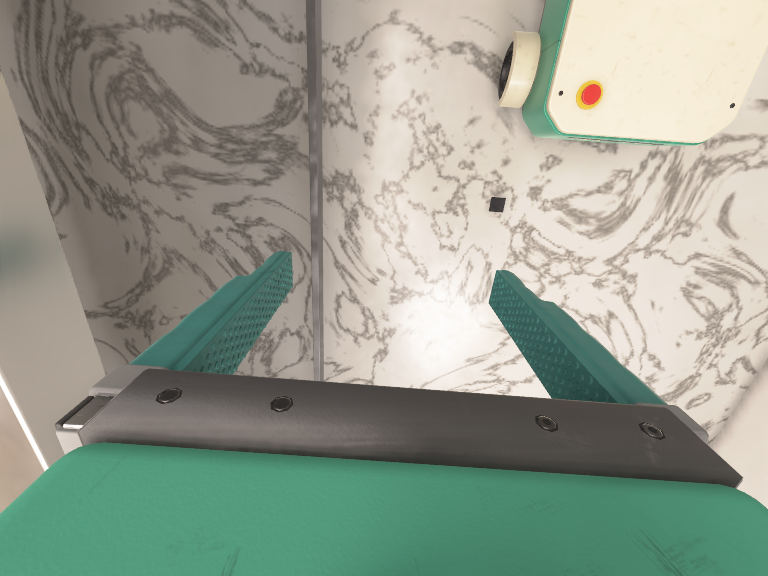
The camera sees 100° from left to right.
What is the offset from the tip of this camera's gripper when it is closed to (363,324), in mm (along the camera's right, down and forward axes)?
(-75, 129, 878)

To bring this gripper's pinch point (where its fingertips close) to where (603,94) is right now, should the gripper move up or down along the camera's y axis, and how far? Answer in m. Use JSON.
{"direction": "up", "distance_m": 0.357}

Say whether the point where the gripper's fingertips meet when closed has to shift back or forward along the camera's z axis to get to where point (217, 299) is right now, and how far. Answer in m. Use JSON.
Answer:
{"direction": "back", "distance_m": 0.074}

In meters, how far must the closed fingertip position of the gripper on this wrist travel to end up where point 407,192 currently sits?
0.750

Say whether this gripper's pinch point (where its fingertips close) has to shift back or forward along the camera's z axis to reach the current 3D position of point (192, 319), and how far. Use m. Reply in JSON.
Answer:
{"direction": "back", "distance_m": 0.090}

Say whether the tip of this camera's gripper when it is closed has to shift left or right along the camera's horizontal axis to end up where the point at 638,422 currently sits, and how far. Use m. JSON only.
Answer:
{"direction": "right", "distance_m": 0.053}

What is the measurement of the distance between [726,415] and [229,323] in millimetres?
1693

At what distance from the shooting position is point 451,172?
880 millimetres

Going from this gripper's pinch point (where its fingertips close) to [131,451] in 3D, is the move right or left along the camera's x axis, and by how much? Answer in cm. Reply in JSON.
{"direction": "left", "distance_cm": 5.0}

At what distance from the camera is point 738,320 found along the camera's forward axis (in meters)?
1.000

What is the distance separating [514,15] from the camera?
0.739 m

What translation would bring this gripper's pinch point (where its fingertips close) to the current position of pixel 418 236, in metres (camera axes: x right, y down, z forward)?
(0.096, -0.146, 0.748)

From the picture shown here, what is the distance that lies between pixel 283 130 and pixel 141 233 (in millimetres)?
565

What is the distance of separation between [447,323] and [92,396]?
40.50 inches

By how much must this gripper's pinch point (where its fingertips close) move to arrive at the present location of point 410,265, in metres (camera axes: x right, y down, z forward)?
(0.076, -0.063, 0.785)

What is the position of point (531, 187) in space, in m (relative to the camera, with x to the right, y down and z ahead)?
(0.404, -0.275, 0.883)

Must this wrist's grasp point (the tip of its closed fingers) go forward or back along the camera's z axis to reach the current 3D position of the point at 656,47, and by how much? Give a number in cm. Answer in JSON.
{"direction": "forward", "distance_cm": 36.4}

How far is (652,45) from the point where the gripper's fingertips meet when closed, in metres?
0.730

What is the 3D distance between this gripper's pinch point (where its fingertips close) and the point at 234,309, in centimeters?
10.4

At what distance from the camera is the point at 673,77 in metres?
0.588
